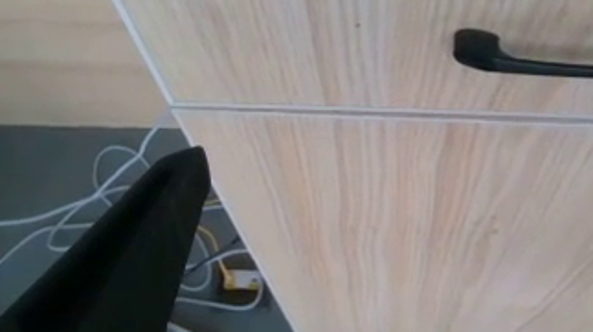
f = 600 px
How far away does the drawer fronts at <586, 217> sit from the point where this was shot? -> 46.4cm
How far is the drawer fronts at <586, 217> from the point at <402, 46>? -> 26.5cm
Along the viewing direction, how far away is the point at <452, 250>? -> 55.7cm
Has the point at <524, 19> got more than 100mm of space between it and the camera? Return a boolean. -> True
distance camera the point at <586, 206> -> 44.6cm
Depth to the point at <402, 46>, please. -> 29.9cm
